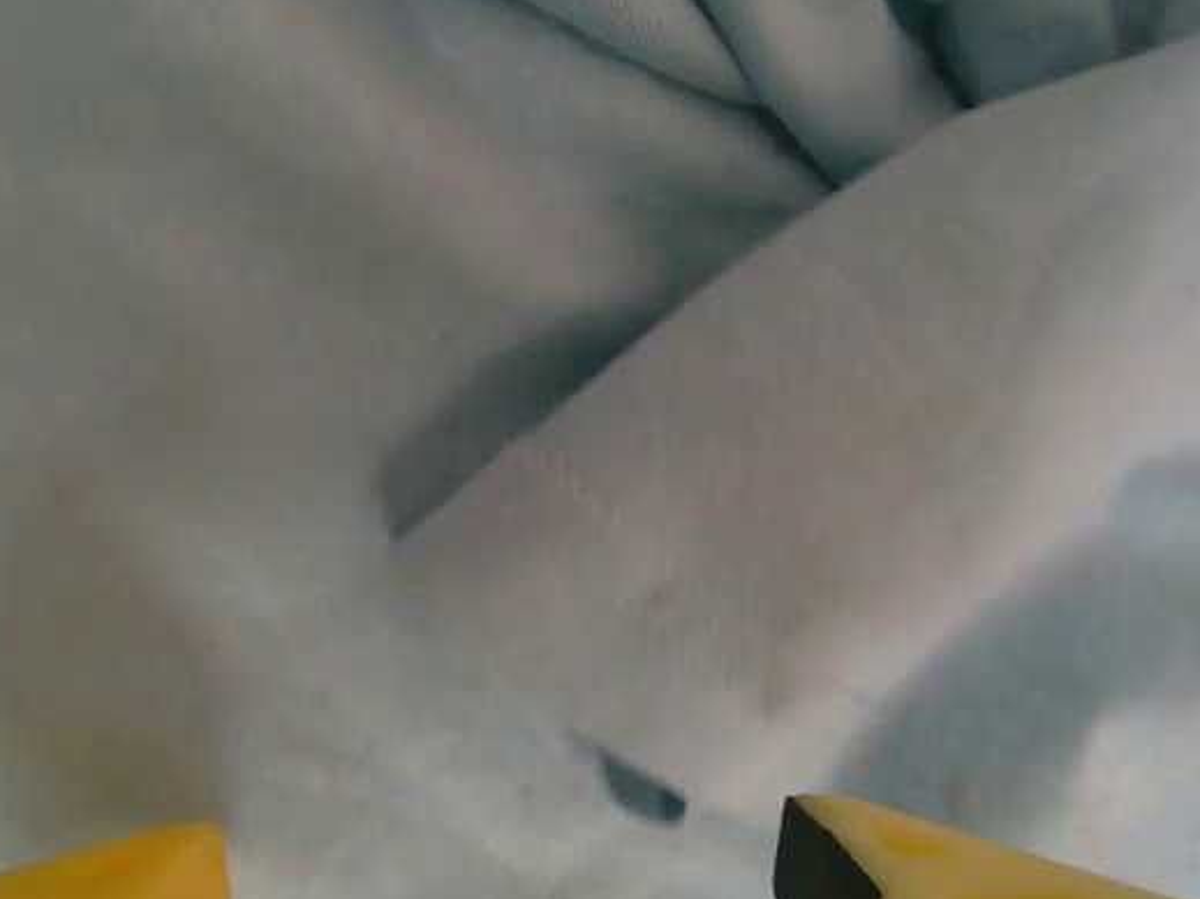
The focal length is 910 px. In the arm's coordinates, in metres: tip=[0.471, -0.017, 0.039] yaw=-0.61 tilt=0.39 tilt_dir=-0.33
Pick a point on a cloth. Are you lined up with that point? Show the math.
Cloth: at (209, 285)
Going straight down, the gripper lands at: (435, 734)
Error right in the picture ≈ -0.020 m
Error up in the picture ≈ 0.055 m
Picture right, in the arm's axes = (cos(yaw), sin(yaw)) = (cos(-0.61), sin(-0.61)) = (0.820, -0.573)
Picture up, in the arm's axes = (-sin(yaw), cos(yaw)) = (0.573, 0.820)
Move = error right × picture right + error up × picture up = -0.020 × (0.820, -0.573) + 0.055 × (0.573, 0.820) = (0.015, 0.057) m
Target = tip + move = (0.471, -0.017) + (0.015, 0.057) = (0.486, 0.040) m
Length of the move = √(0.015² + 0.057²) = 0.059 m
Lined up (within 0.02 m)? 0.059 ≥ 0.02, so no
